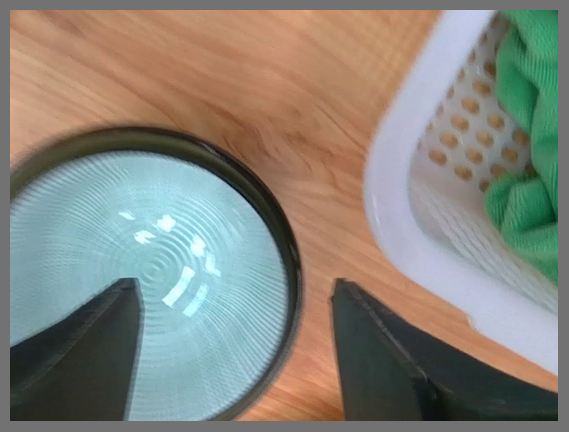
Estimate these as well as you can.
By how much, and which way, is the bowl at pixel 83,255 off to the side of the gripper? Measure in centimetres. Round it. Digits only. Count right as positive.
-6
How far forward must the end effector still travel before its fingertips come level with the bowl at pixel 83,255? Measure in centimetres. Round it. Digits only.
5
